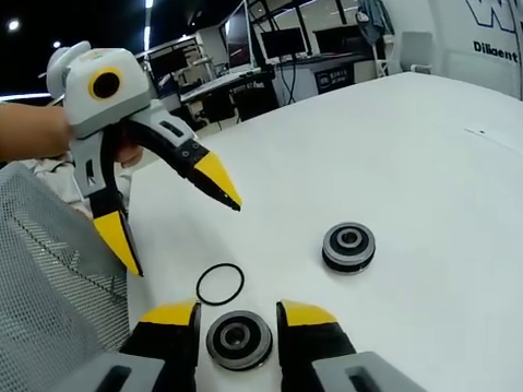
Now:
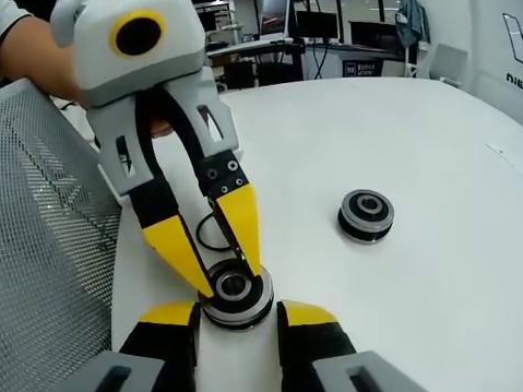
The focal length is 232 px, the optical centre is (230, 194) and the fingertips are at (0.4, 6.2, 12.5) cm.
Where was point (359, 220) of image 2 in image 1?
[342, 256]
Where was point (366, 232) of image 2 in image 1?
[350, 265]
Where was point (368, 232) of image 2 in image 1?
[352, 264]
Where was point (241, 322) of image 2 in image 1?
[246, 365]
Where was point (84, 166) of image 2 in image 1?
[85, 238]
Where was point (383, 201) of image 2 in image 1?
[363, 231]
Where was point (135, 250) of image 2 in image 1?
[144, 298]
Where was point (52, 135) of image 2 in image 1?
[50, 214]
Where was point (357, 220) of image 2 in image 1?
[340, 257]
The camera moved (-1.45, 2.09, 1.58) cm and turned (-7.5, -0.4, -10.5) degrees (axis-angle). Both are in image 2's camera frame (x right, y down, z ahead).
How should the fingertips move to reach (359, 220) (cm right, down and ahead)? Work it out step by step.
In image 1: (342, 256)
Lens distortion: too large to triangulate
Estimated depth: about 13.9 cm
Right of the camera: about 8.7 cm
Down from the camera: about 1.8 cm
Offset = (right, down, depth) - fingertips = (8.7, 1.8, 13.9) - (0.4, 6.2, 12.5) = (8.3, -4.4, 1.4) cm
Would the fingertips close on that exact spot? no
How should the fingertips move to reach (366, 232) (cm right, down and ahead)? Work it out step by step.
In image 1: (350, 265)
Lens distortion: too large to triangulate
Estimated depth: about 13.6 cm
Right of the camera: about 9.1 cm
Down from the camera: about 2.6 cm
Offset = (right, down, depth) - fingertips = (9.1, 2.6, 13.6) - (0.4, 6.2, 12.5) = (8.7, -3.6, 1.1) cm
Would the fingertips close on that exact spot? no
